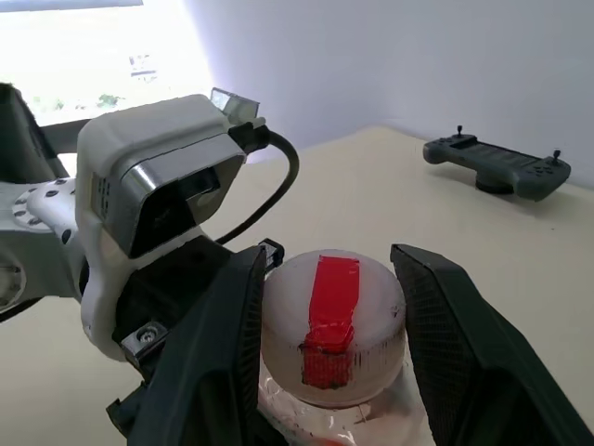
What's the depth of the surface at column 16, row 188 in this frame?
0.187 meters
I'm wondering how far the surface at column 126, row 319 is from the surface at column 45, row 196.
0.081 meters
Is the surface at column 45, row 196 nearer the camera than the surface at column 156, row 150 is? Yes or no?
no
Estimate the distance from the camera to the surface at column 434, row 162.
0.612 meters
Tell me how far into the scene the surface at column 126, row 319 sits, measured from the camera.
0.148 meters
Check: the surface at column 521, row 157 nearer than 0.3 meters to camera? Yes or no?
no
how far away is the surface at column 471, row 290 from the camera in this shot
0.071 meters
